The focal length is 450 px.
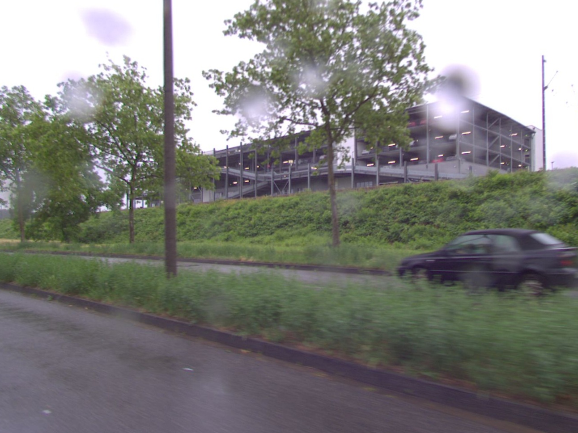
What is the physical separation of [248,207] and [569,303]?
4715 centimetres

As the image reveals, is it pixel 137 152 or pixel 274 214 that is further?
pixel 274 214

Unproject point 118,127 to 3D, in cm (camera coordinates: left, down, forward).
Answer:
(1036, -535, 2871)

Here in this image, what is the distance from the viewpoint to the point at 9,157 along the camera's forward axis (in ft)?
116

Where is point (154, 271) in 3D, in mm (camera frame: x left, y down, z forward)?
(2710, 1101, 9393)

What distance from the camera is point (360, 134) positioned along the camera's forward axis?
20364 mm

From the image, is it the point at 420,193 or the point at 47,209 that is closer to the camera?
the point at 420,193

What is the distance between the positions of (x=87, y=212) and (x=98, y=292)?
65.7 meters

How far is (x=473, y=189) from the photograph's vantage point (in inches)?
1230

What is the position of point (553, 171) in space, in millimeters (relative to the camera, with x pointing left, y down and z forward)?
(-18393, -3078, 29496)

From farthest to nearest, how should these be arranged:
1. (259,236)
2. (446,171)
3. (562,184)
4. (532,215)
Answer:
(446,171) > (259,236) > (562,184) > (532,215)

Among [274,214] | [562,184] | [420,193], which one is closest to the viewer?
[562,184]

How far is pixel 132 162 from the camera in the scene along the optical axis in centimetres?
3064

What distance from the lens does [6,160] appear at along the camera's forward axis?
121 ft

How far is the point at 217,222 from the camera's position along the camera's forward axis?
51.7m

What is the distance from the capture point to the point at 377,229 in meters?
33.8

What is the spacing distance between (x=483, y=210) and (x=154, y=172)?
2182 centimetres

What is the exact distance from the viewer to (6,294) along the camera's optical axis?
36.9 feet

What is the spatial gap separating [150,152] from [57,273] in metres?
20.5

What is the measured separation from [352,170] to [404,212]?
40.9 metres

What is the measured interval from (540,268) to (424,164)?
65.6m

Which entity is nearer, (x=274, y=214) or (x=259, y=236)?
(x=259, y=236)

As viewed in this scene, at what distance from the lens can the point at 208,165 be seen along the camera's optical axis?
28916mm
